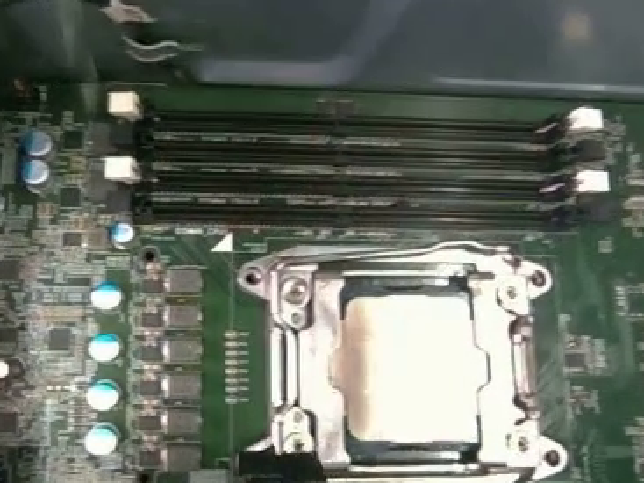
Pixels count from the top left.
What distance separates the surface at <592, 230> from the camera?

About 24.9 cm

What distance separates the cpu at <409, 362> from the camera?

About 21.9 cm

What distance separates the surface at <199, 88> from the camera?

About 22.8 cm

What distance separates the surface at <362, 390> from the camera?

About 21.5 cm

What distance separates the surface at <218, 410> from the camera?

About 21.3 cm

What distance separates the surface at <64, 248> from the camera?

About 21.0 cm

